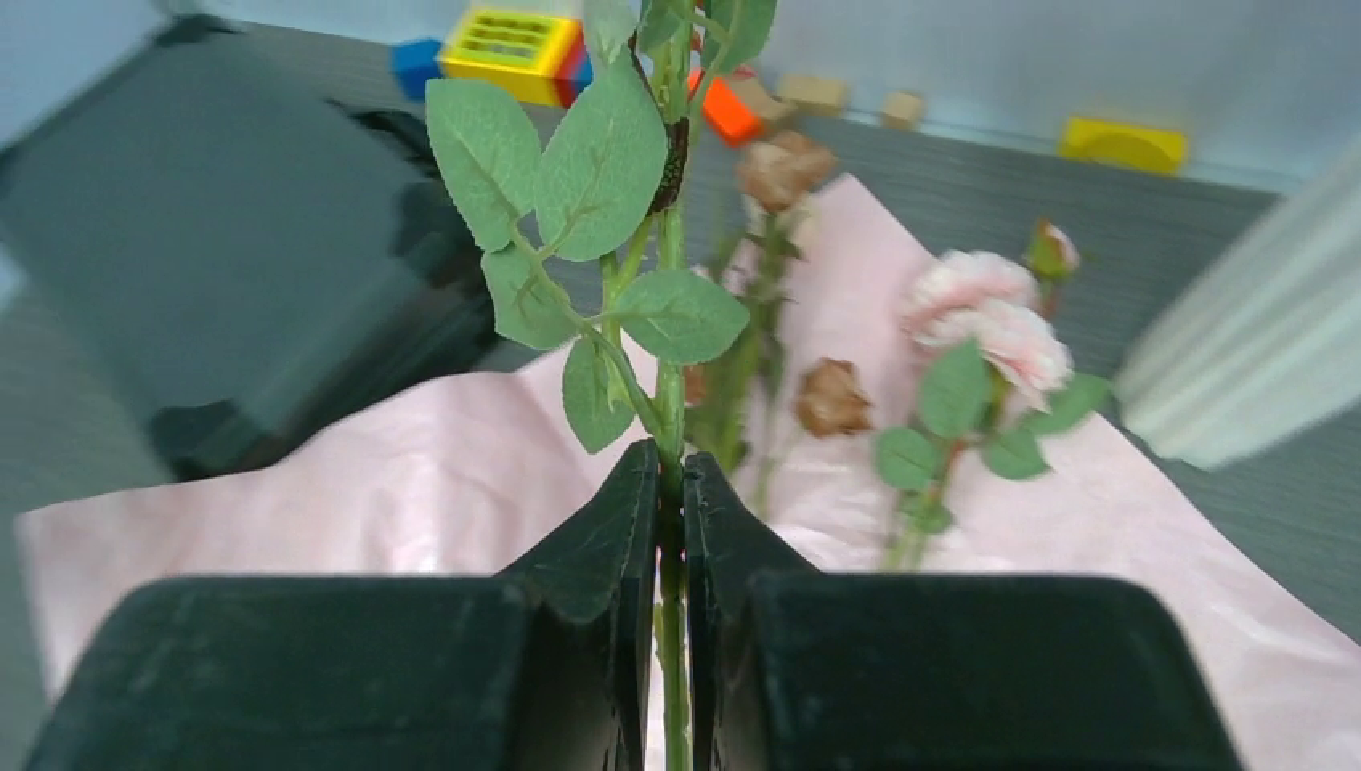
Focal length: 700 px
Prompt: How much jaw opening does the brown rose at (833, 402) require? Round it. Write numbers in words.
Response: Four centimetres.

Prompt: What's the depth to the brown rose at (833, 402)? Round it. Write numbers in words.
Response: Thirty-eight centimetres.

